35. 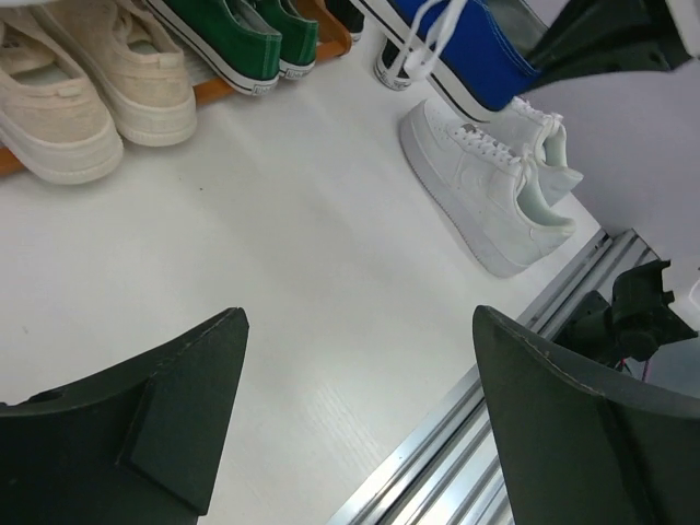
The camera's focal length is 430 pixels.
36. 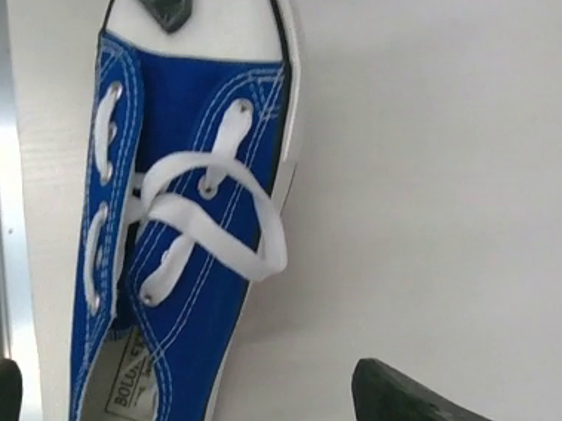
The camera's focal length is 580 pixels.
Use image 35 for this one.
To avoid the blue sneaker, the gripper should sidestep left.
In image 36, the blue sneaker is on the left.
